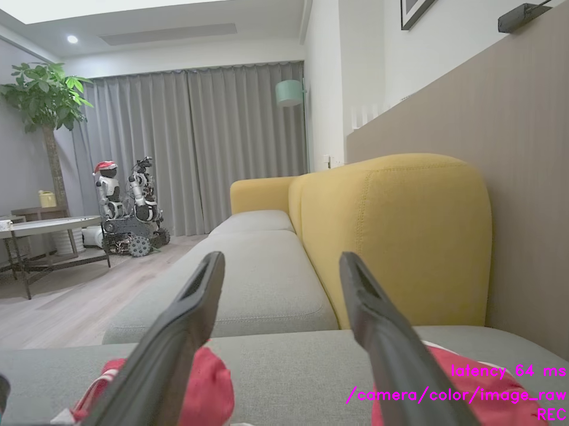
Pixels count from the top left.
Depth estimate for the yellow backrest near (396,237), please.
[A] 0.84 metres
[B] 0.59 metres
B
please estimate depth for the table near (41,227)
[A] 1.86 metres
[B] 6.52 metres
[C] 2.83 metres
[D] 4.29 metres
A
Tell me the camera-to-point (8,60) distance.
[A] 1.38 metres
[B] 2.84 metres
B
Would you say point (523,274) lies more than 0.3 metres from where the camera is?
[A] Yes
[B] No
A
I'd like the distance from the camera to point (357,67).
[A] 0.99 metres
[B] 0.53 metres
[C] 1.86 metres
C
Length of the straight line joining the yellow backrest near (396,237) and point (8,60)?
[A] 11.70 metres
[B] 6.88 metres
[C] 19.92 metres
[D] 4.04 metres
D
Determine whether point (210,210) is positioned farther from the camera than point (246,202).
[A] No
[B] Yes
B
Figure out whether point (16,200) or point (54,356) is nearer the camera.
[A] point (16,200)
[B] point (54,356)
B
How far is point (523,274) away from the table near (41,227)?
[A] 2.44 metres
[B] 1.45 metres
A
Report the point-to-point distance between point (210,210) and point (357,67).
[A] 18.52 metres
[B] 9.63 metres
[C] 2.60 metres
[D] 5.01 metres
C
